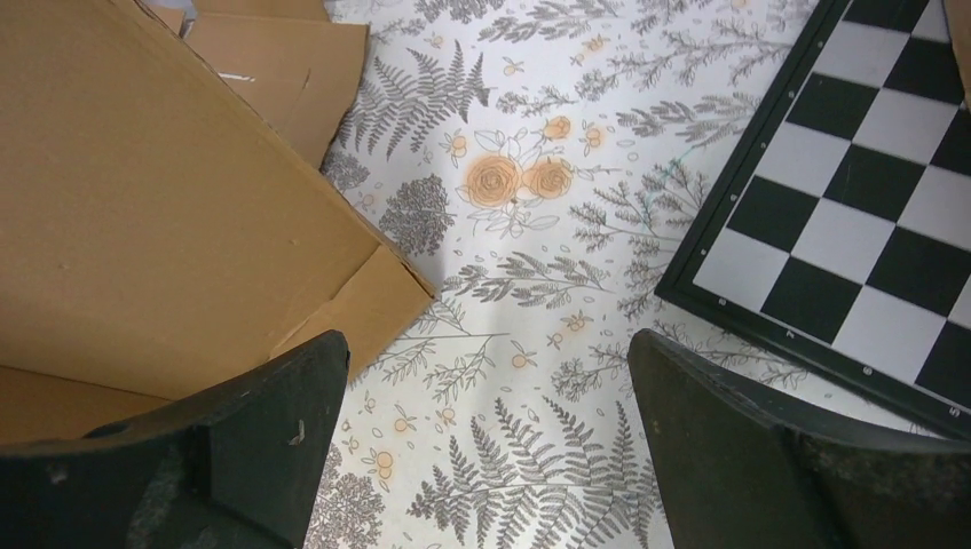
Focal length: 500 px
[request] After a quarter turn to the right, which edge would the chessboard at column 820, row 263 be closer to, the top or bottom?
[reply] bottom
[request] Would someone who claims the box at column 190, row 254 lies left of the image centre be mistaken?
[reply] no
